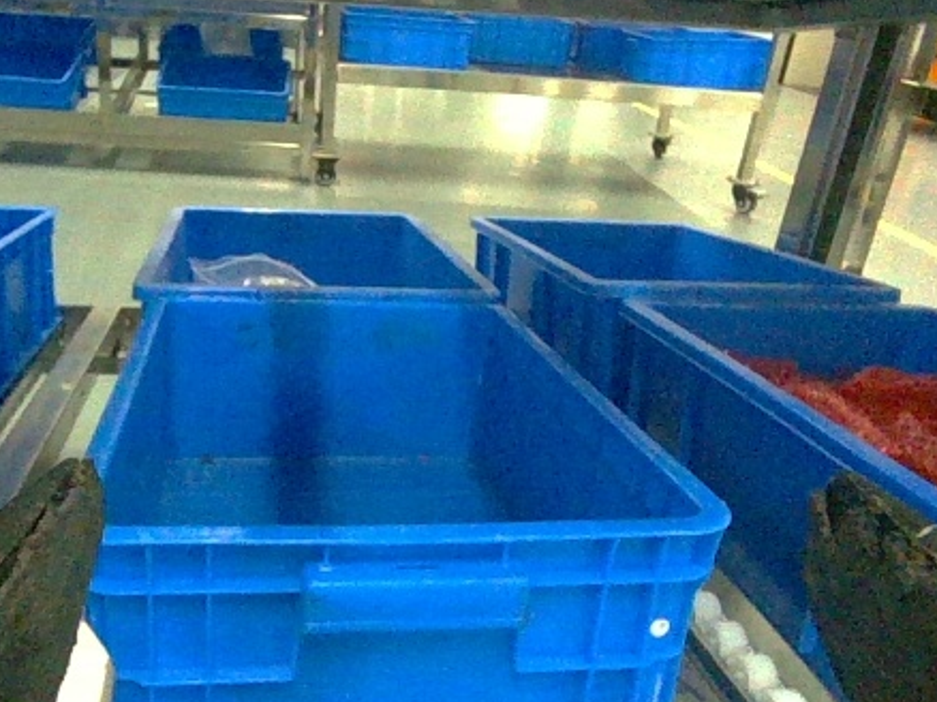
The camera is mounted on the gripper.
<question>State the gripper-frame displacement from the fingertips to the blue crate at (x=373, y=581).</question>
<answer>0.2 centimeters to the left / 22.1 centimeters down / 19.6 centimeters forward</answer>
